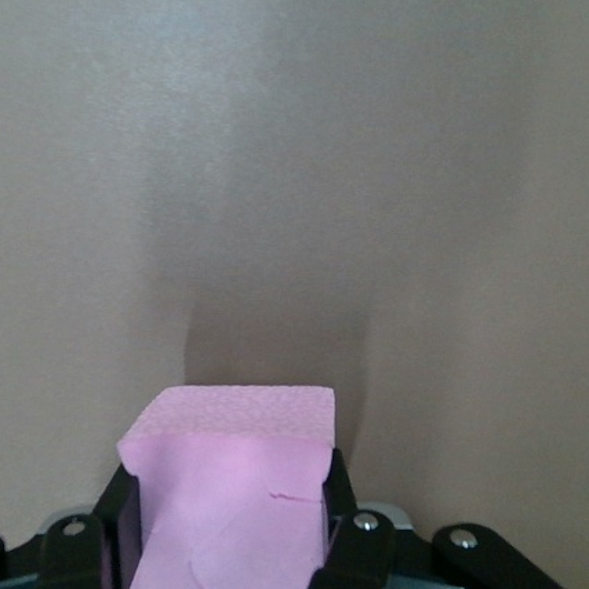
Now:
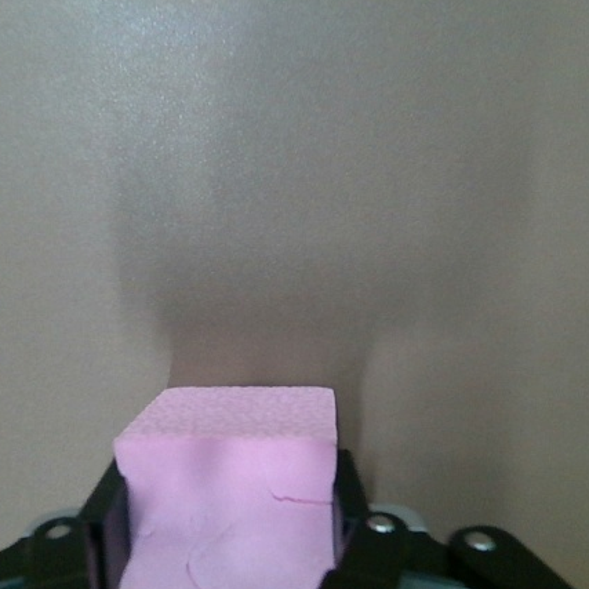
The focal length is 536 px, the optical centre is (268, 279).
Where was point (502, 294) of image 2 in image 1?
[580, 382]
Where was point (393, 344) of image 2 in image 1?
[483, 415]
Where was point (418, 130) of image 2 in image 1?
[529, 234]
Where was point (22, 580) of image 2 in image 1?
on the gripper
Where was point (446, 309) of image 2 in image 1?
[531, 390]
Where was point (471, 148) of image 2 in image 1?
[571, 254]
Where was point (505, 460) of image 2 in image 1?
[564, 526]
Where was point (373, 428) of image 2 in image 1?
[455, 487]
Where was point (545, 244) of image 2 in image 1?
out of view
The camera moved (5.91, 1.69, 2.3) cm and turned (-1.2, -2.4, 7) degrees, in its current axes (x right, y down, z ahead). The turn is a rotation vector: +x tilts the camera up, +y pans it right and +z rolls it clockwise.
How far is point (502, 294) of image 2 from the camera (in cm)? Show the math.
Match in image 1: (580, 382)
Lens distortion: small
Without the rotation = (580, 382) rotated by (1.2, 2.4, -7) degrees = (620, 332)
Parallax in x = 620 - 502 = 118 px
Pixels from centre = 620 - 268 = 352 px
Depth = (focal length * move right - pixels from centre * move ahead) / parallax = (536 * 5.91 - 352 * 2.3) / 118 = (3167.76 - 809.6) / 118 = 2358.16 / 118 = 20.0 cm
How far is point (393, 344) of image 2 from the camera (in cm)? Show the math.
Match in image 1: (483, 415)
Lens distortion: small
Without the rotation = (483, 415) rotated by (1.2, 2.4, -7) degrees = (523, 377)
Parallax in x = 523 - 393 = 130 px
Pixels from centre = 523 - 268 = 255 px
Depth = (focal length * move right - pixels from centre * move ahead) / parallax = (536 * 5.91 - 255 * 2.3) / 130 = (3167.76 - 586.5) / 130 = 2581.26 / 130 = 19.9 cm
